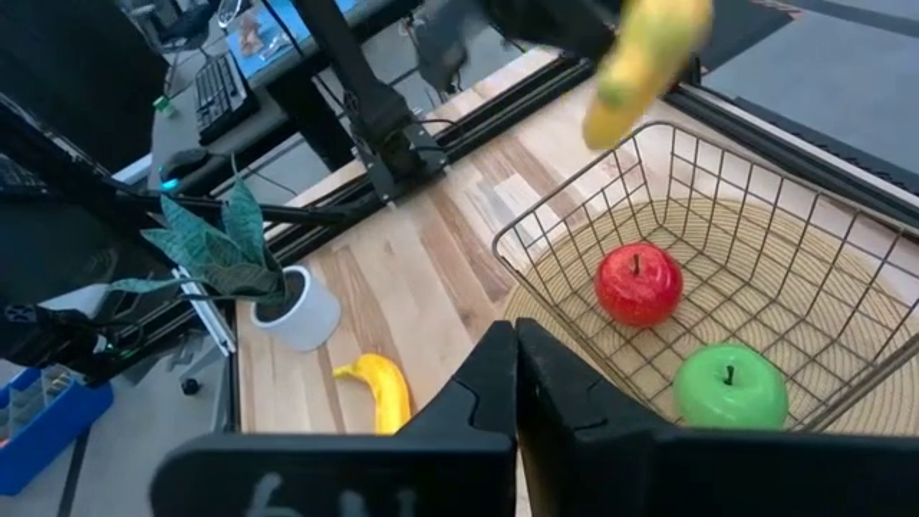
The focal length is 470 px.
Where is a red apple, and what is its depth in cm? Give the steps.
Location: (639, 277)
Endpoints: (608, 254), (669, 315)
Apparent size = √((669 - 608)² + (315 - 254)²) = 86 px
Physical size ≈ 8.1 cm
Distance = focal length · physical size / apparent size = 470 · 8.1 / 86 = 44.3 cm
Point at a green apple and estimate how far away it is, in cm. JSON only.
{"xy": [728, 385], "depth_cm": 35.2}
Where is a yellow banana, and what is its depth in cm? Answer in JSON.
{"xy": [371, 368], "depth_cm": 55.6}
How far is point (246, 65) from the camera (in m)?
1.055
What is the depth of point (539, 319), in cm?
53.4
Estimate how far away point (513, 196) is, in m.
0.678
